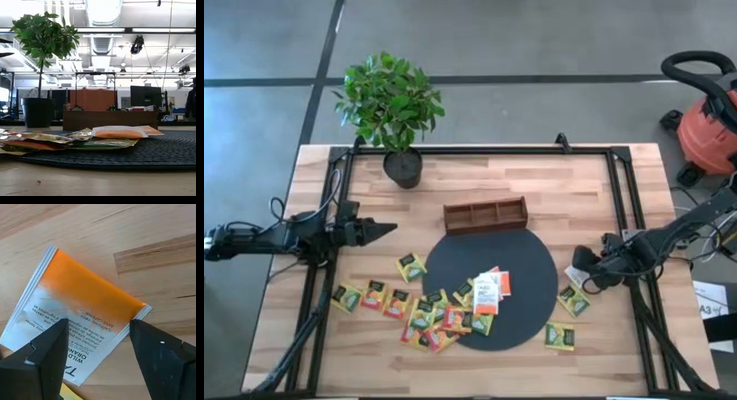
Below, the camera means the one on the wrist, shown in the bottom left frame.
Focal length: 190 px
[request] For the fingers to point straight at the white-and-orange paper sachet located at [76, 318], how much horizontal and vertical travel is needed, in mm?
[reply] 17 millimeters to the left, 4 millimeters up
[request] Along the gripper's forward direction, how far do the fingertips have left to the white-and-orange paper sachet located at [76, 318], in mm?
[reply] ~5 millimeters
